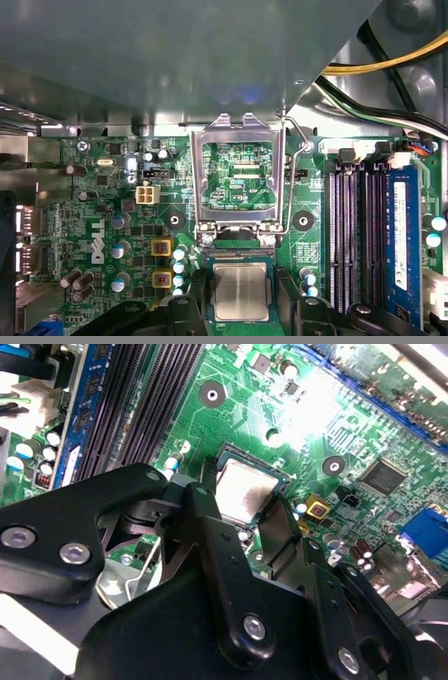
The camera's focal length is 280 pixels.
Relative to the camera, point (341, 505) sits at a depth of 6.5 inches.
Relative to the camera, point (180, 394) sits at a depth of 5.0 inches.
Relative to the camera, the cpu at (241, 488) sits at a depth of 6.0 inches.
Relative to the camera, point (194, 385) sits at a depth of 5.1 inches.
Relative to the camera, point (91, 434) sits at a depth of 5.2 inches.
